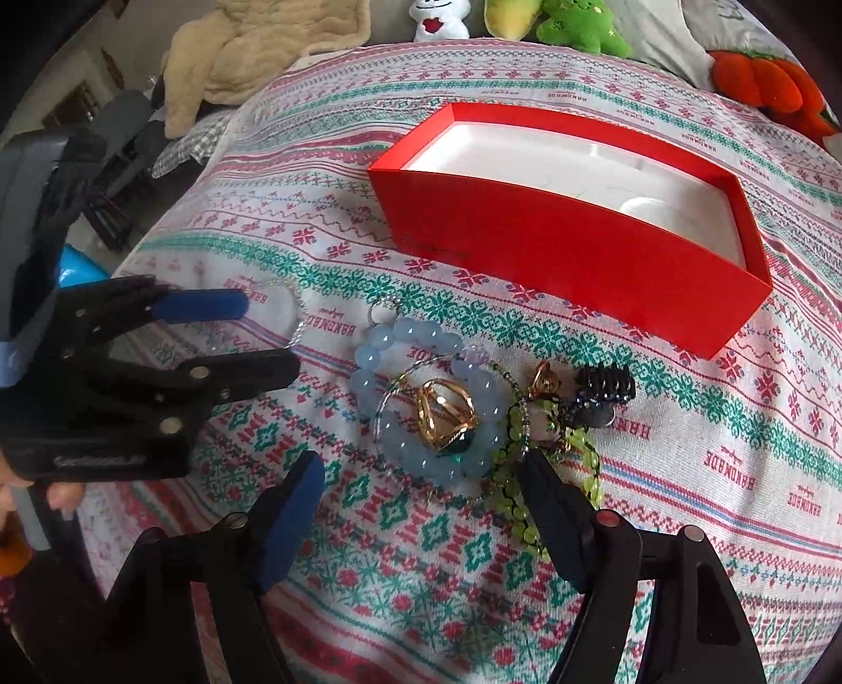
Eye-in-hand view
Q1. Tell me whether the small gold charm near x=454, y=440 needs to go down or up in the image to reach the red box near x=598, y=257.
A1. up

Q2. Is the width of the small gold charm too great for fingers that open to 4 cm? Yes or no?
A2. no

Q3. quick one: does the small gold charm move right or left to get to the red box near x=598, y=257?
A3. right

